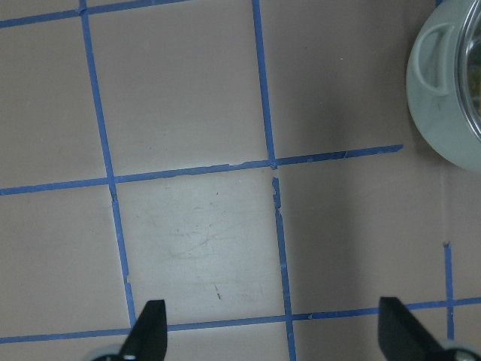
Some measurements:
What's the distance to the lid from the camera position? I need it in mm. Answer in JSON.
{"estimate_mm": 355}
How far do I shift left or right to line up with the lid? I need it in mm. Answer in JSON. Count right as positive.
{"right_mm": 221}
